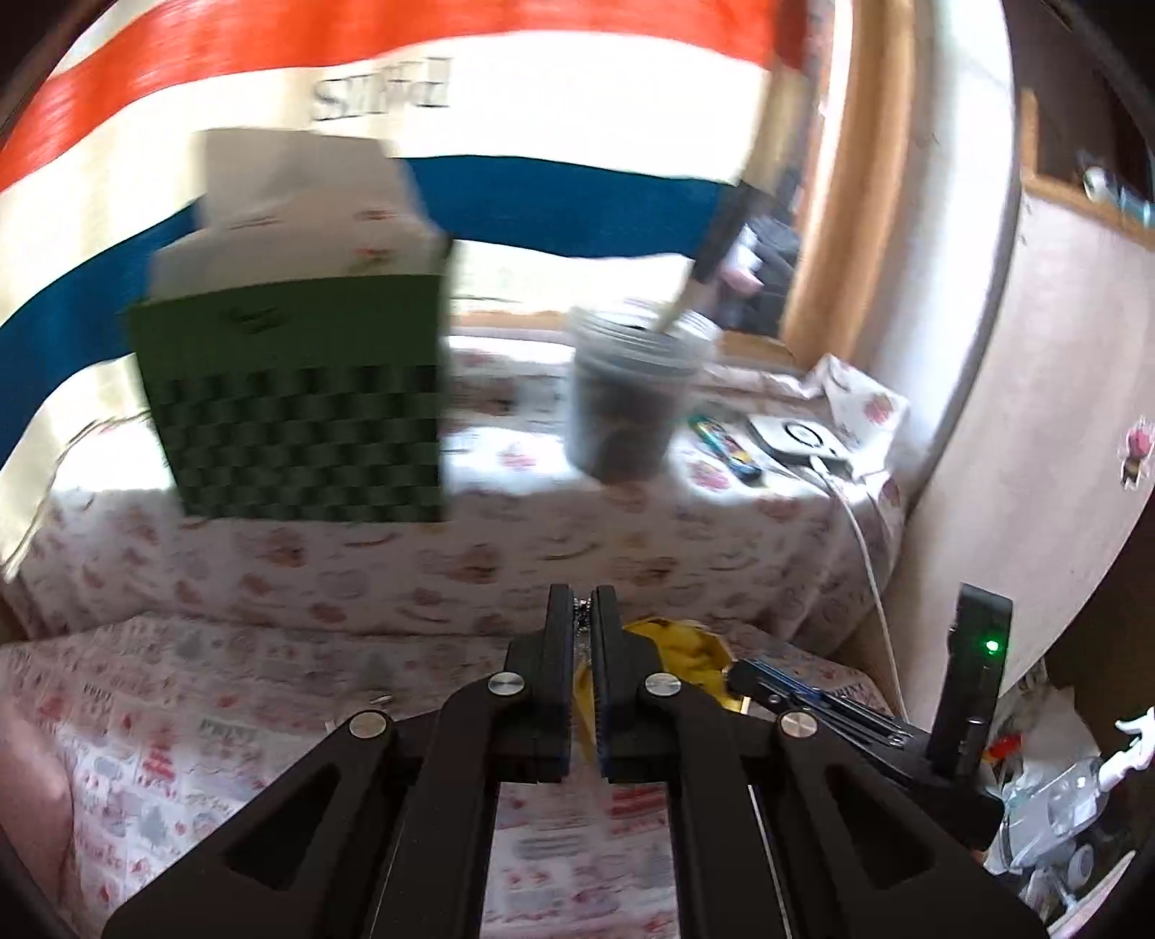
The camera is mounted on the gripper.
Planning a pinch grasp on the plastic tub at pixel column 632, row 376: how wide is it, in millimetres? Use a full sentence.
The physical width of the plastic tub at pixel column 632, row 376 comes out to 74 mm.
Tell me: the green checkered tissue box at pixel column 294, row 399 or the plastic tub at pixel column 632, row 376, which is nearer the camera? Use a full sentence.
Comparing how far the green checkered tissue box at pixel column 294, row 399 and the plastic tub at pixel column 632, row 376 are from the camera, the nearer is the green checkered tissue box.
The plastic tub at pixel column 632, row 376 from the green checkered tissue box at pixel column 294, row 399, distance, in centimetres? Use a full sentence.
The plastic tub at pixel column 632, row 376 and the green checkered tissue box at pixel column 294, row 399 sit about 17.6 cm from each other.
